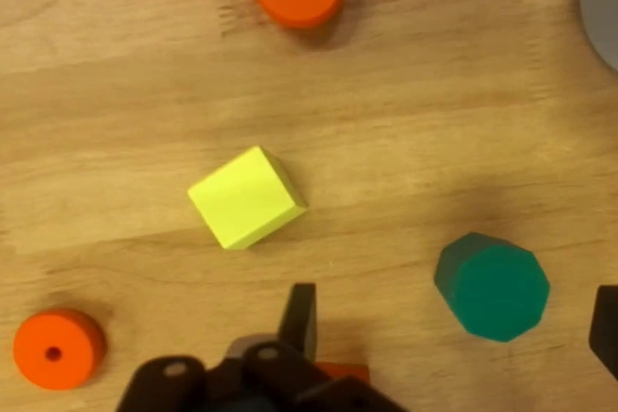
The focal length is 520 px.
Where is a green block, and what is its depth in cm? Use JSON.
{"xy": [502, 293], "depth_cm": 19.7}
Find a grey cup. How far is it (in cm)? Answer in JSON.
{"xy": [616, 43], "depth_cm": 19.7}
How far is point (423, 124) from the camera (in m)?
0.226
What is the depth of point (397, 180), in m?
0.230
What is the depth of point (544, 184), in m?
0.232
